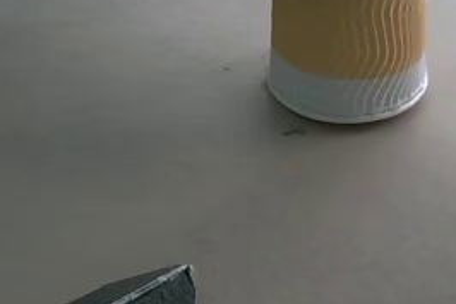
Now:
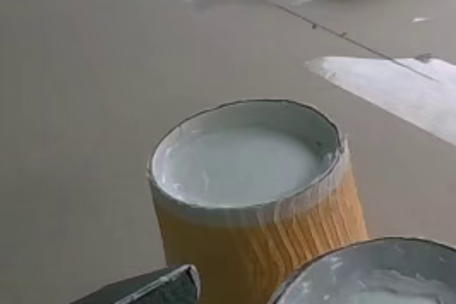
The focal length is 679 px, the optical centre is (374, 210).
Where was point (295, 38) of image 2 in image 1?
out of view
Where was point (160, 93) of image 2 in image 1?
out of view
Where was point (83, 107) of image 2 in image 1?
out of view
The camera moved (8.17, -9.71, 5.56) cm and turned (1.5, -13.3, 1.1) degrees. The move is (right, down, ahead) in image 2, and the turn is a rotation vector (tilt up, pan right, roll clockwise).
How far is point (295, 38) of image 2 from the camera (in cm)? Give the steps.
Same point in image 1: out of view, so can't triangulate
Depth by eye ≈ 40.7 cm
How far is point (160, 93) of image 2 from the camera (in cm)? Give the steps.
Same point in image 1: out of view, so can't triangulate
Depth by eye ≈ 36.8 cm
